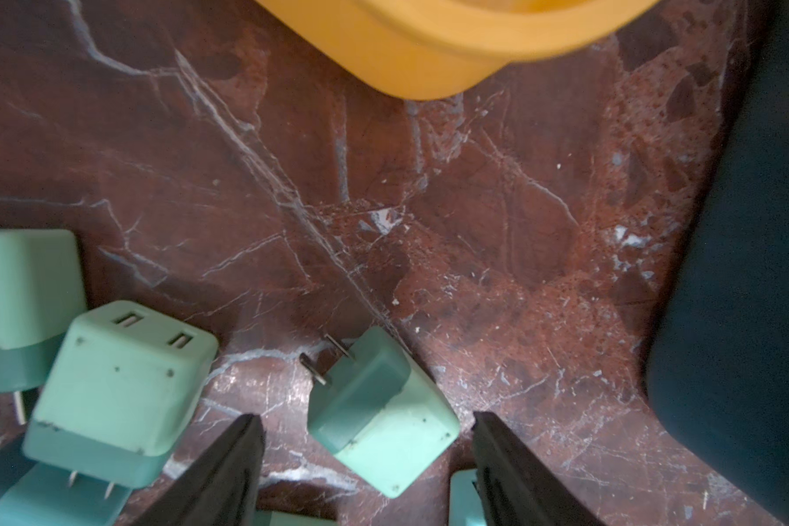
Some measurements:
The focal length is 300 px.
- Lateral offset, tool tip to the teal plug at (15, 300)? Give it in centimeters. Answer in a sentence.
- The left/right displacement of the teal plug at (15, 300) relative to the tool tip is 10.3 centimeters to the left.
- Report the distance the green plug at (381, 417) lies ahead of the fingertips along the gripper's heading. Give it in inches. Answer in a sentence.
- Measured along the approach axis, the fingertips are short of the green plug at (381, 417) by 0.3 inches.
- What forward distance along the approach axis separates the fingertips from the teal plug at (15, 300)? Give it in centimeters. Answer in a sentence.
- Measured along the approach axis, the fingertips are short of the teal plug at (15, 300) by 1.0 centimeters.
